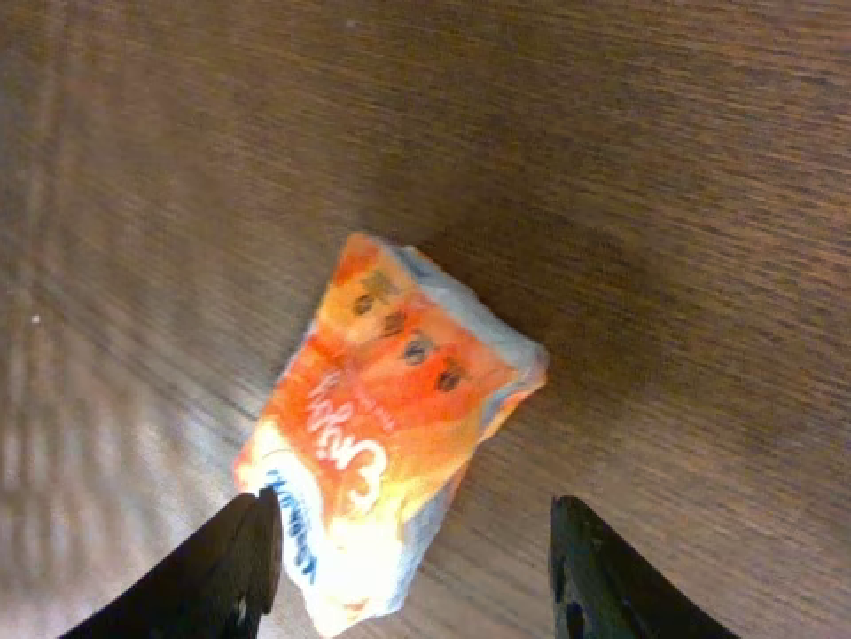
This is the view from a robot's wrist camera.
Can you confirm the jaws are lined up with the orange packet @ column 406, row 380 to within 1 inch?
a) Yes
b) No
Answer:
a
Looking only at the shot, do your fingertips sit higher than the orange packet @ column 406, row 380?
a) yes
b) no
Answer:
b
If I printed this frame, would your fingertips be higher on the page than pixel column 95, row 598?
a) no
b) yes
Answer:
b
